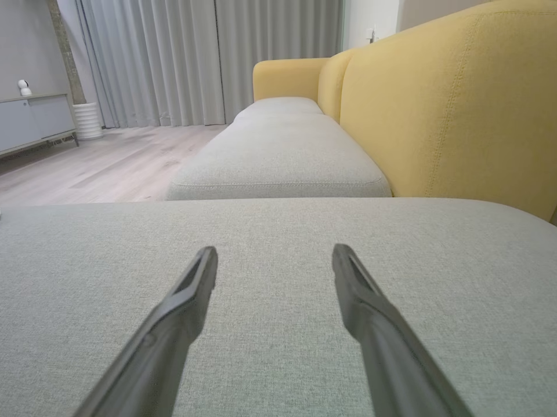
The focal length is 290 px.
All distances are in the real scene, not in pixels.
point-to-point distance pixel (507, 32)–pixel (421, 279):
48 cm
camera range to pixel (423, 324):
23 cm
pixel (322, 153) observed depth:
80 cm
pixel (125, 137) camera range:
315 cm
